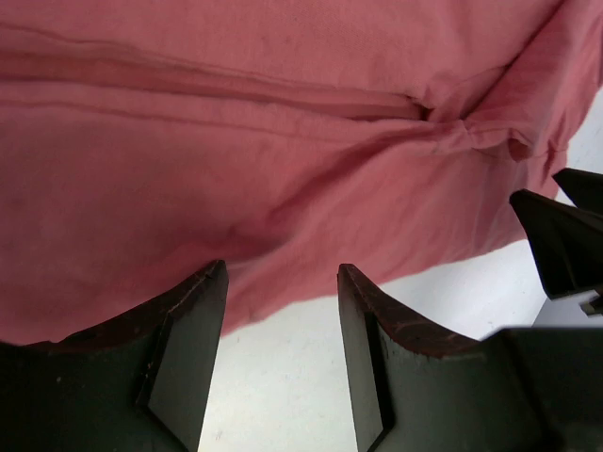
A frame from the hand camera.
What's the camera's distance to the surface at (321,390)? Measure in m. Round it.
0.30 m
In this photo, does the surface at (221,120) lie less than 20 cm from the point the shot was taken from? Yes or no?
Yes
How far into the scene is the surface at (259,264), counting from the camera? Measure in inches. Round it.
7 in
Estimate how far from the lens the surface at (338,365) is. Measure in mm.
298 mm
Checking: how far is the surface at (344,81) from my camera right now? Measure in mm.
172 mm
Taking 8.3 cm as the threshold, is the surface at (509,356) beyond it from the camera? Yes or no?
No
